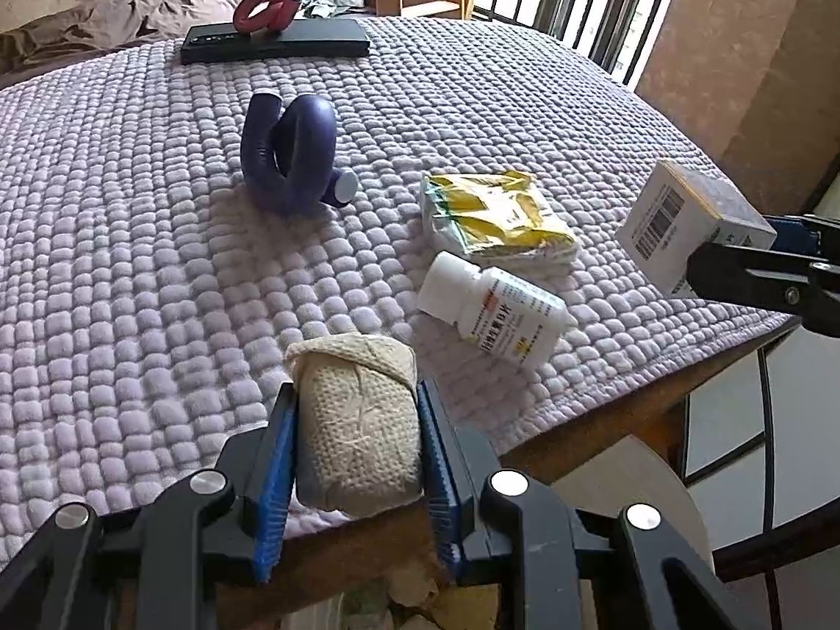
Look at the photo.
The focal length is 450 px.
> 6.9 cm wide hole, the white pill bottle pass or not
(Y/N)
Y
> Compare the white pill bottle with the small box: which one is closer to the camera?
Of the white pill bottle and the small box, the lower depth value goes to the small box.
